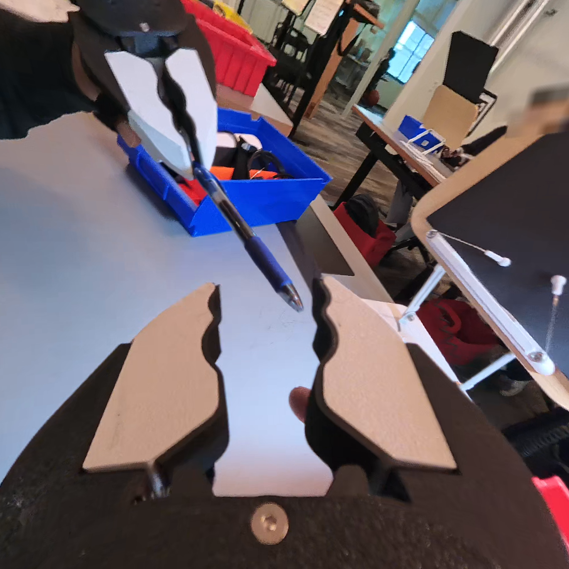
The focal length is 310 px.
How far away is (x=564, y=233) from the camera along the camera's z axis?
1.180 ft

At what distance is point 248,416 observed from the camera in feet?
0.99

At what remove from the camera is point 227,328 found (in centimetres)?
36.6

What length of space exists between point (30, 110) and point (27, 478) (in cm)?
36.7

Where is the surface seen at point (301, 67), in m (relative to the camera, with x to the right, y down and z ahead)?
(0.160, -2.250, 3.424)

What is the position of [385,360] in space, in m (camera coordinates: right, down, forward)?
(0.028, 0.021, 0.086)

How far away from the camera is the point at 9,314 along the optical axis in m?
0.26

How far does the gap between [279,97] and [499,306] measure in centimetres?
410.5

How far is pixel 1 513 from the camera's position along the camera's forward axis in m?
0.05

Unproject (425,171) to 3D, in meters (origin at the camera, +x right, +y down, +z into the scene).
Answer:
(0.742, -0.592, 1.731)

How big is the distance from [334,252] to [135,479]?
0.60 metres

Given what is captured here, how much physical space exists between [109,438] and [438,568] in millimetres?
63

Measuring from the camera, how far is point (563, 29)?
12.790 ft

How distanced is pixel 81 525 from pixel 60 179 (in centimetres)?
47.9

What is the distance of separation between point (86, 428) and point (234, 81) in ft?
3.25

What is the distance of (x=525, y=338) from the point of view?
1.079 ft

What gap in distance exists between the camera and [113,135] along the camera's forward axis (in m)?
0.54

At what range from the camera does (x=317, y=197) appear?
0.79 metres
